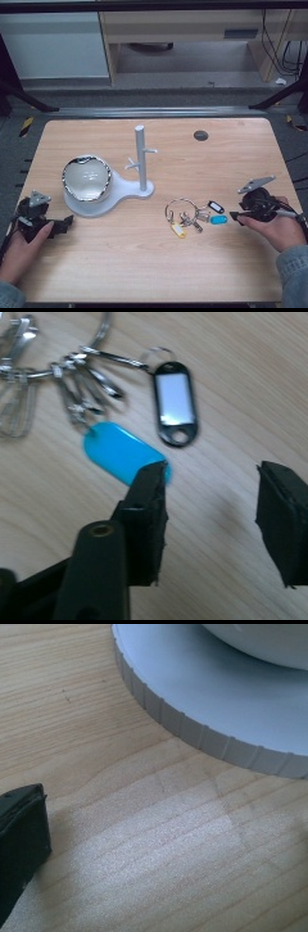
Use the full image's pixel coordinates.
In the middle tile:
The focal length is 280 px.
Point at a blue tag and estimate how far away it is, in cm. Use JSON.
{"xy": [122, 452], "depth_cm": 13.9}
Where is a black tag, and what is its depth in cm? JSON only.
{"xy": [175, 403], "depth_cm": 14.5}
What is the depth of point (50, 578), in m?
0.064
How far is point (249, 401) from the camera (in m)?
0.151
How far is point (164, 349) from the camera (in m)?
0.156
